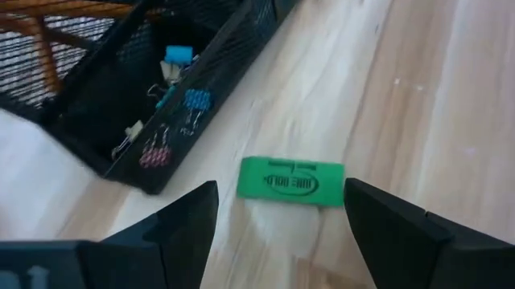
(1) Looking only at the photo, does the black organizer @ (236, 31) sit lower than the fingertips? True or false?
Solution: False.
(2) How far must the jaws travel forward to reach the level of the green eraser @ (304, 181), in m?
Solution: 0.012 meters along the approach axis.
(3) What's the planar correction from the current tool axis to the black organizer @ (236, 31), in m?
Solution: It's 0.021 meters left and 0.065 meters up.
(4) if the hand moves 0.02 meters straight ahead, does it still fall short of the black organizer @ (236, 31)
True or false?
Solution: True
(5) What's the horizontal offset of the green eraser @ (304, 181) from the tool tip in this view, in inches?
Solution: That's 0.4 inches right.
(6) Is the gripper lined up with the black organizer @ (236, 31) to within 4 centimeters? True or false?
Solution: False
